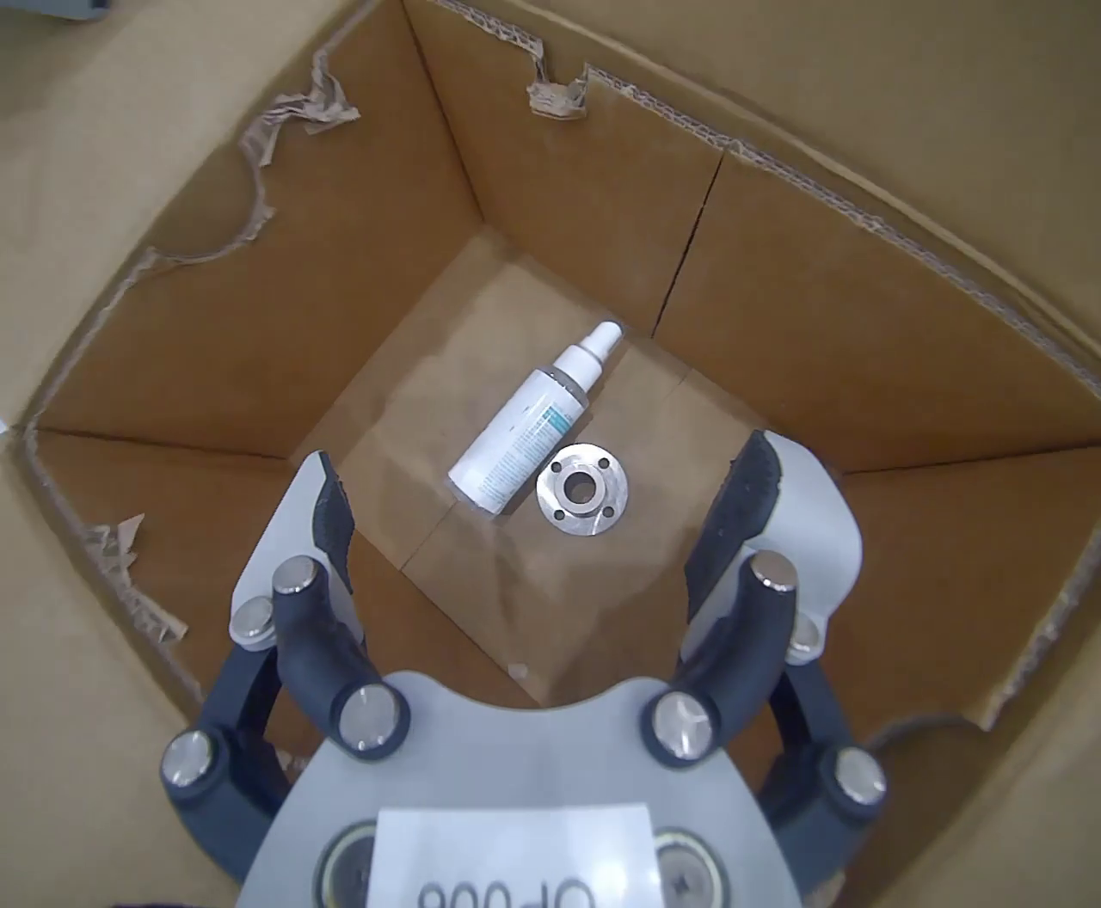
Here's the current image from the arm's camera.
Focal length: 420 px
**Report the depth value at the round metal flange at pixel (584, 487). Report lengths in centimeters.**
26.1 centimeters

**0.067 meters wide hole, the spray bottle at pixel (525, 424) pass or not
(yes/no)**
Yes

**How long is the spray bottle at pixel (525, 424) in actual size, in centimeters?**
13.5 centimeters

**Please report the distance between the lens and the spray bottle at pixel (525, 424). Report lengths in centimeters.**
23.4 centimeters

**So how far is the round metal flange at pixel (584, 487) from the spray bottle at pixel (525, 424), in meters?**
0.060 meters

